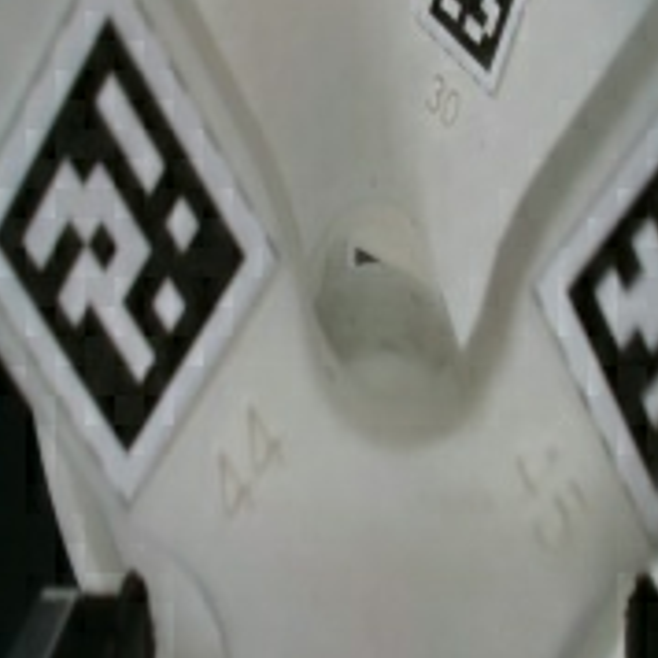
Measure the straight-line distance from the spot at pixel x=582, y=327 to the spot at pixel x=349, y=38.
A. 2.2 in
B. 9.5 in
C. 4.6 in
C
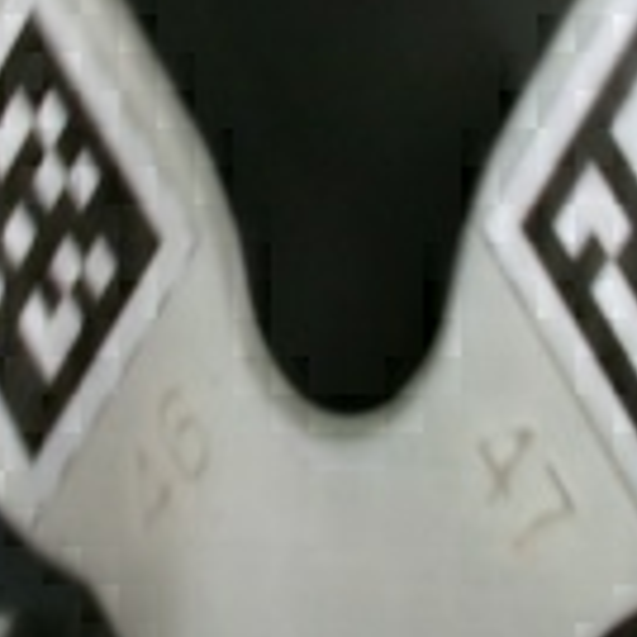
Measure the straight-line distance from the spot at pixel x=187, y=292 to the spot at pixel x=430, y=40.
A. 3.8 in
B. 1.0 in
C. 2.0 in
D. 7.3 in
C
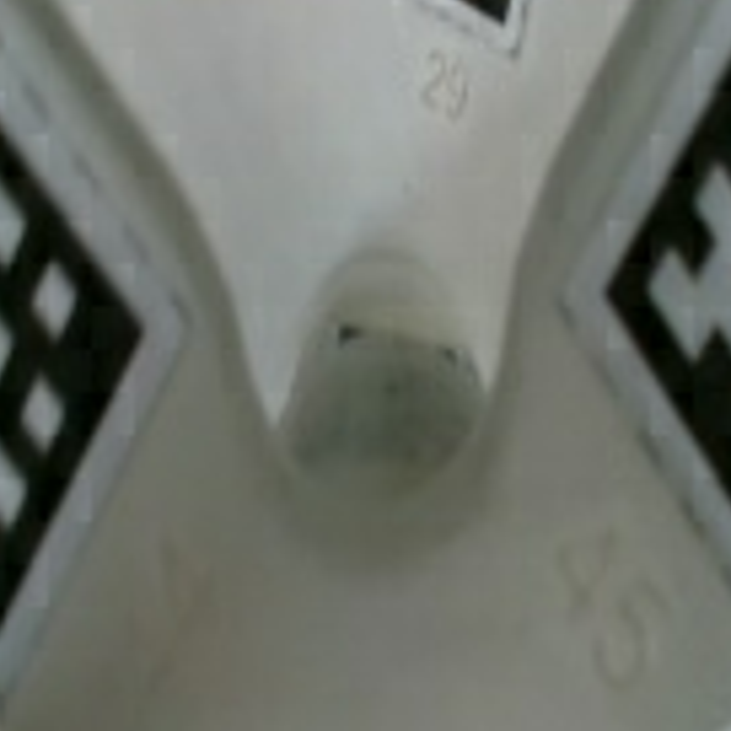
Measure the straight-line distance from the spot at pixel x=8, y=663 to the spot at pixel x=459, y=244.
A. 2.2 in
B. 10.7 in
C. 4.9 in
C
